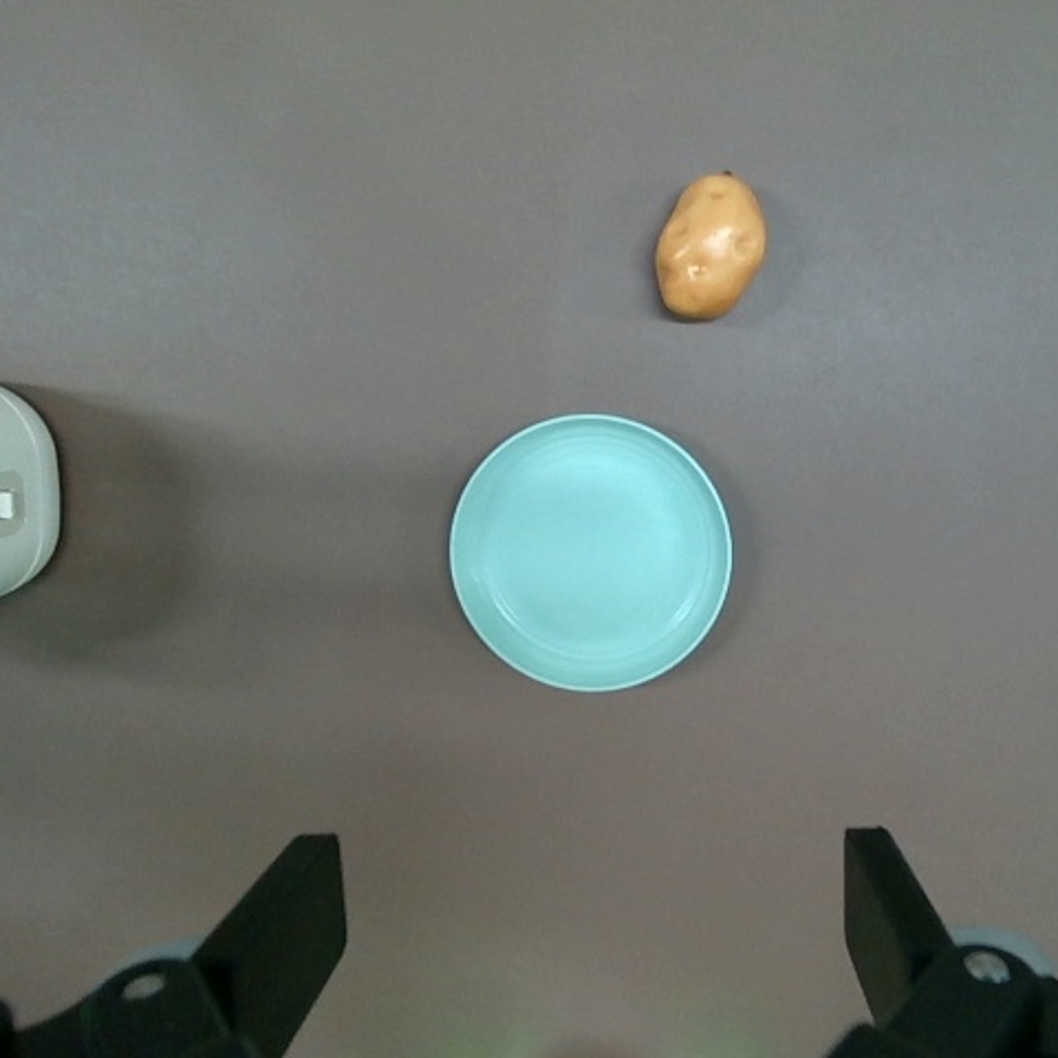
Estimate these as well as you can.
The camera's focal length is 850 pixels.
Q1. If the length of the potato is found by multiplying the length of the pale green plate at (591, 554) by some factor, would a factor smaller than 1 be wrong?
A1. no

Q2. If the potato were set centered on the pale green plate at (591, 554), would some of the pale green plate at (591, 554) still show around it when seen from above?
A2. yes

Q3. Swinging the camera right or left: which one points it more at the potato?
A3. right

